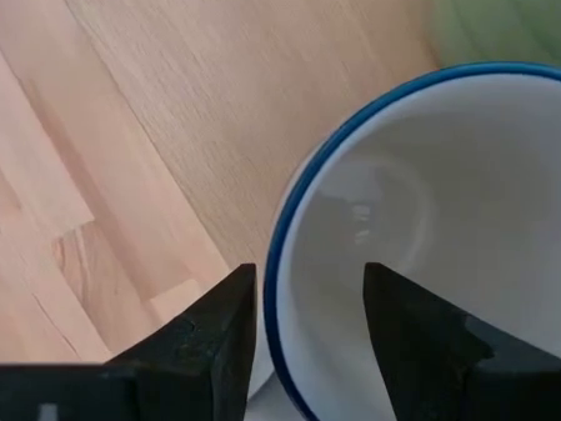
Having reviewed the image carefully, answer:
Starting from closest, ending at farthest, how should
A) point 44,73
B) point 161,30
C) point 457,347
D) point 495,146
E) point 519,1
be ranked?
point 457,347 → point 519,1 → point 495,146 → point 161,30 → point 44,73

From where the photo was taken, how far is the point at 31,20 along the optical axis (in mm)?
302

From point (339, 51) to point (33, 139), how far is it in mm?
257

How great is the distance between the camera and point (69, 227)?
320 millimetres

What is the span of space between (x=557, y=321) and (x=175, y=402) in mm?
125

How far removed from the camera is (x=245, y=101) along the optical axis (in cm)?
17.3

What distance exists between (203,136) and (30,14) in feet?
0.762

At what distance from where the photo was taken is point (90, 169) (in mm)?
316

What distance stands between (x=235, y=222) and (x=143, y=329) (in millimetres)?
201

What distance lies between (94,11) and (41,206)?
0.668 ft

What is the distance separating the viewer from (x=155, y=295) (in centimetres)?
32.9

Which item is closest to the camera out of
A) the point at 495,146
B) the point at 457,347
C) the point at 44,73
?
the point at 457,347

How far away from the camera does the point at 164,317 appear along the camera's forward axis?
13.04 inches

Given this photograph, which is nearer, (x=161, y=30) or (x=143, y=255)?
(x=161, y=30)

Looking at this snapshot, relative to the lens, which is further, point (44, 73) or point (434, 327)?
point (44, 73)

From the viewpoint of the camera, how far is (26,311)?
32.6 centimetres

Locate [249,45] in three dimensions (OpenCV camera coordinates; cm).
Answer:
(-1.3, -6.9, 17.1)

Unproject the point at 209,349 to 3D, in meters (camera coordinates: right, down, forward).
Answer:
(-0.011, 0.021, 0.062)

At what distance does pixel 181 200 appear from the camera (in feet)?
1.053

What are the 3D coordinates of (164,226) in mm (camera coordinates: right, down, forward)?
(-93, 13, 323)

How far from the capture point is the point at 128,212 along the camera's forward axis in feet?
1.053

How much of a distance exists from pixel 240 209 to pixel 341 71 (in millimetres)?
73
